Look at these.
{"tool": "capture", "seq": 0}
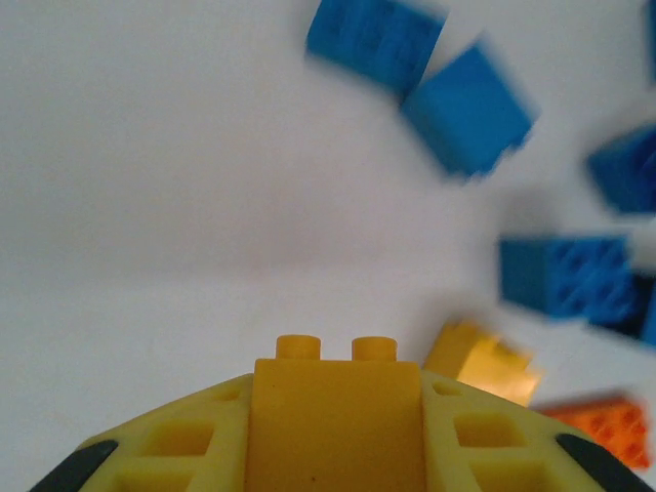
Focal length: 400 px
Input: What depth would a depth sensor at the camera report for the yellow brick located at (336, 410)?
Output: 0.069 m
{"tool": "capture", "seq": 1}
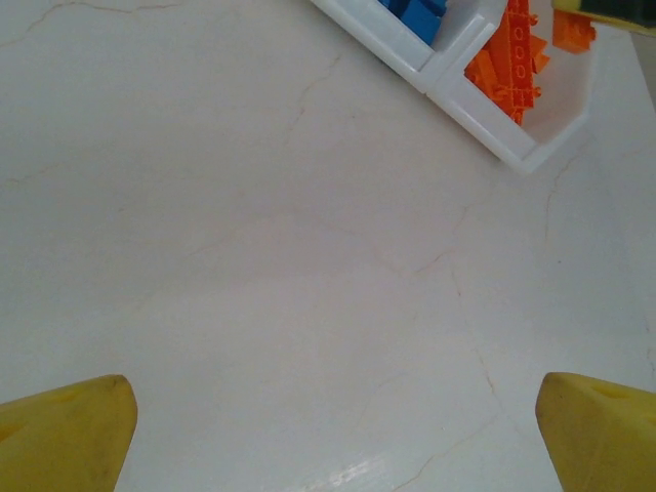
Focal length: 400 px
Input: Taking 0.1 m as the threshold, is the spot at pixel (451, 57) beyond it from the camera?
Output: yep
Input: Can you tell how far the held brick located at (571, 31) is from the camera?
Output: 0.260 m
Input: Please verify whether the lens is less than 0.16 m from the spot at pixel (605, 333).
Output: nope
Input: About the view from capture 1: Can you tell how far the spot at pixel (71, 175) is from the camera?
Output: 0.219 m
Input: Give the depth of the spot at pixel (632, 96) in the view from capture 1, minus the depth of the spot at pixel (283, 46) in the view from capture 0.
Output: 0.366 m
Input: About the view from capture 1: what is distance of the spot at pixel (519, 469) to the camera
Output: 0.315 m
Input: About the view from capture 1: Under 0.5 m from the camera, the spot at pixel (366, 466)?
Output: yep
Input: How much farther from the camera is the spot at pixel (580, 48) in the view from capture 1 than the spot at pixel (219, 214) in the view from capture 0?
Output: 0.093 m
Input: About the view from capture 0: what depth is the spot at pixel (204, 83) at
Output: 0.170 m
